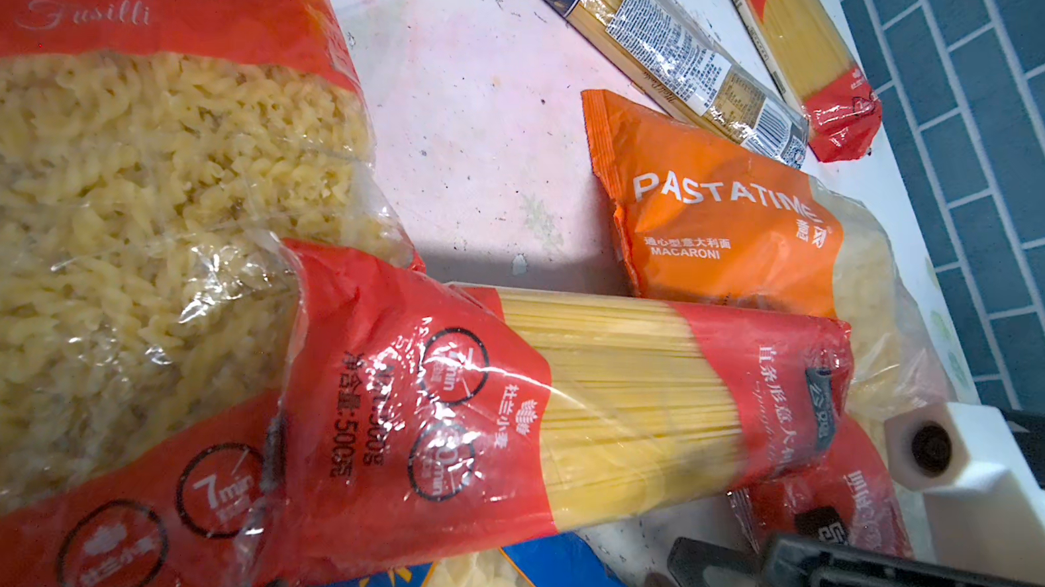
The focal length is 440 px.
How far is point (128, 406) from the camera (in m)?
0.115
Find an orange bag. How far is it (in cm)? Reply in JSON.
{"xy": [733, 230], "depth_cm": 24.0}
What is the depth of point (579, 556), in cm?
18.3
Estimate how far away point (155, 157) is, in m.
0.127
